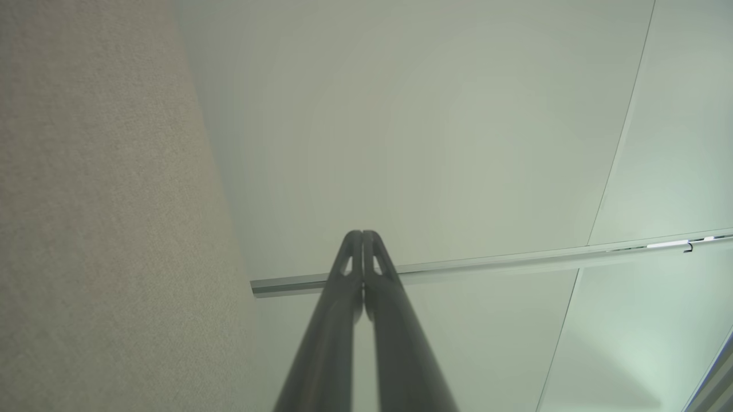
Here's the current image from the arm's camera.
1. how far is point (322, 96) from point (309, 258) in real life
I need it in centimeters. Use a full sentence.
The direct distance between point (309, 258) and point (322, 96) works out to 42.1cm.
2. how far is point (541, 50) from point (660, 245) in real life
I need it in centimeters. Use a full sentence.
The direct distance between point (660, 245) and point (541, 50) works out to 79.1cm.
3. how far is point (587, 324) from point (190, 274) in real life
I need it in centimeters. Use a full sentence.
The direct distance between point (190, 274) and point (587, 324) works out to 128.1cm.
4. How far into the scene is point (322, 96), counting from the camera? I need it in centimeters. Use a full sentence.
From where the picture was taken, point (322, 96) is about 62.3cm away.
5. Could you estimate how far point (541, 50) is from the camera? I need it in centimeters. Use a full sentence.
The estimated depth of point (541, 50) from the camera is 63.4cm.
